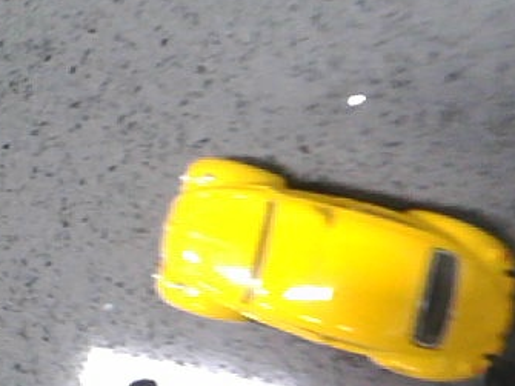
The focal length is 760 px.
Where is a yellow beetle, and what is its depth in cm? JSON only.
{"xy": [411, 291], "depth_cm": 20.0}
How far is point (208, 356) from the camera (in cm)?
24.3
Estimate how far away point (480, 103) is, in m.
0.24
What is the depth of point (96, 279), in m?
0.25
